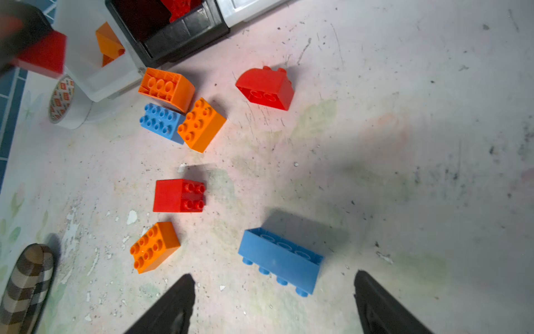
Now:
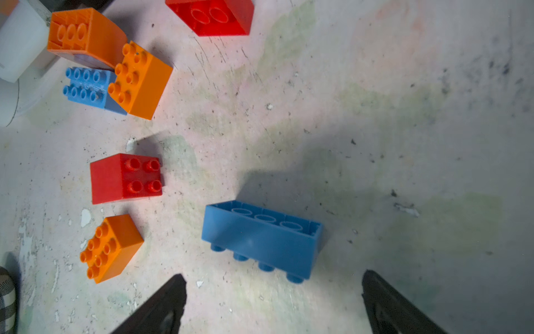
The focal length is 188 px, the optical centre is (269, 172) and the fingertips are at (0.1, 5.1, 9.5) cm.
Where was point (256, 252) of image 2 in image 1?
[277, 269]
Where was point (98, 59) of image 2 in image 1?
[176, 107]
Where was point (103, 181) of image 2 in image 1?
[165, 196]
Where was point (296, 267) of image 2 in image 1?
[303, 285]
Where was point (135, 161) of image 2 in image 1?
[191, 185]
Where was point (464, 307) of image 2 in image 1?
out of view
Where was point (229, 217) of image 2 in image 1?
[260, 241]
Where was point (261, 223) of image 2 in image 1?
[282, 249]
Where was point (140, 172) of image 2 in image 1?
[192, 193]
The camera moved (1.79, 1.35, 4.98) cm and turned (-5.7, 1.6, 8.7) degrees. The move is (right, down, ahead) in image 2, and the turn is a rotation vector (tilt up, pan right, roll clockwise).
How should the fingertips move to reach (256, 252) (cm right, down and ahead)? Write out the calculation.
In image 1: (277, 269)
Lens distortion: small
Corrected for the turn = (277, 269) rotated by (5.7, -1.6, -8.7) degrees = (284, 245)
Parallax in x = 284 - 256 = 28 px
Pixels from centre = 284 - 269 = 15 px
Depth = (focal length × move right - pixels from centre × move ahead) / parallax = (188 × 1.79 - 15 × 4.98) / 28 = (336.52 - 74.7) / 28 = 261.82 / 28 = 9.4 cm
Right of the camera ≈ -0.6 cm
Down from the camera ≈ 3.7 cm
From the fingertips = (right, down, depth) - fingertips = (-0.6, 3.7, 9.4) - (0.1, 5.1, 9.5) = (-0.7, -1.4, -0.1) cm
Between the fingers? maybe
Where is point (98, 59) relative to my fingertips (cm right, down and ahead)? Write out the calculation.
In image 1: (176, 107)
Lens distortion: small
Corrected for the turn = (176, 107) rotated by (5.7, -1.6, -8.7) degrees = (155, 100)
Parallax in x = 155 - 98 = 57 px
Pixels from centre = 155 - 269 = -114 px
Depth = (focal length × move right - pixels from centre × move ahead) / parallax = (188 × 1.79 - (-114) × 4.98) / 57 = (336.52 - (-567.72)) / 57 = 904.24 / 57 = 15.9 cm
Right of the camera ≈ -14.5 cm
Down from the camera ≈ -8.9 cm
From the fingertips = (right, down, depth) - fingertips = (-14.5, -8.9, 15.9) - (0.1, 5.1, 9.5) = (-14.6, -14.0, 6.4) cm
Between the fingers? no
